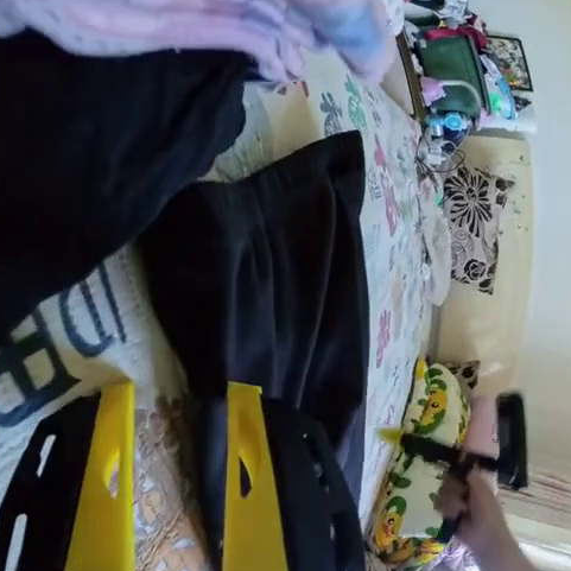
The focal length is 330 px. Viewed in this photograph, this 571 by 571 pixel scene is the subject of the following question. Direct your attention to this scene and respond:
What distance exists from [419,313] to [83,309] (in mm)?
1358

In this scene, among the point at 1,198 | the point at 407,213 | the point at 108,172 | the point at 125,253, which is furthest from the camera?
the point at 407,213

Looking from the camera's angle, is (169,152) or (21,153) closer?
(21,153)

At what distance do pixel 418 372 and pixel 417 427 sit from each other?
22.9 centimetres

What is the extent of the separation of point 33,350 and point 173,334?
0.08 metres

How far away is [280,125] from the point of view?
0.974ft

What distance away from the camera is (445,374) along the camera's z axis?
1.53m

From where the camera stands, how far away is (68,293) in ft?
0.38

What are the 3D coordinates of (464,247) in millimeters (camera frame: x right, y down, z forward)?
(881, -223, 1595)

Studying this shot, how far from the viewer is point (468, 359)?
1.94 m

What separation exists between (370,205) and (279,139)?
264mm

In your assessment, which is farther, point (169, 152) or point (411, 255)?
point (411, 255)

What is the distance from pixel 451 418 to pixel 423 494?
0.38 metres

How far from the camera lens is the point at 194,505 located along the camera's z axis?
0.614 feet

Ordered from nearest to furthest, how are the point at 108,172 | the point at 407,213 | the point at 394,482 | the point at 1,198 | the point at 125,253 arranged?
1. the point at 1,198
2. the point at 108,172
3. the point at 125,253
4. the point at 407,213
5. the point at 394,482

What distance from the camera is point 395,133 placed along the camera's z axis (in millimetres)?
883

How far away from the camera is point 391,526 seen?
3.482 feet

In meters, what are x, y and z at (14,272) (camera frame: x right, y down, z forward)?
(-0.067, -0.008, 0.067)

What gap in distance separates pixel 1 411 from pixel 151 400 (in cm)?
8.4

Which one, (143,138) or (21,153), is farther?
(143,138)

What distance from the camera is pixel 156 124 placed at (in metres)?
0.09

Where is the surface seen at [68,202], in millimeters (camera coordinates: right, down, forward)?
(-52, -24, 73)

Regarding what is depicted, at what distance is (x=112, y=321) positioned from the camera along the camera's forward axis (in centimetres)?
13.7
